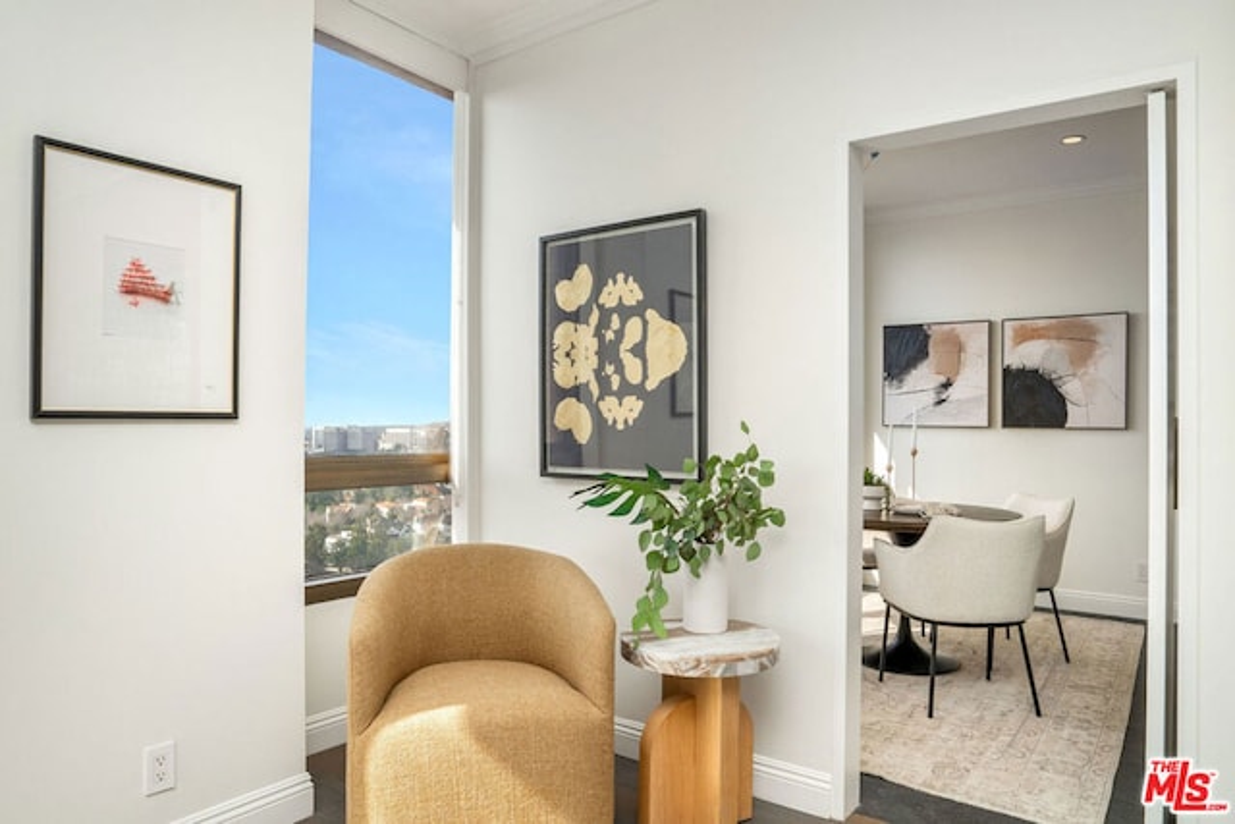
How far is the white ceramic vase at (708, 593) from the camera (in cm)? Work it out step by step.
Endpoints: (713, 553), (712, 634)
Real span ≈ 24.3 cm
Span in pixels = √((713 - 712)² + (634 - 553)²) = 81 px
Focal length ≈ 850 px
Depth = focal length × real span / span in pixels = 850 × 24.3 / 81 = 255.0 cm
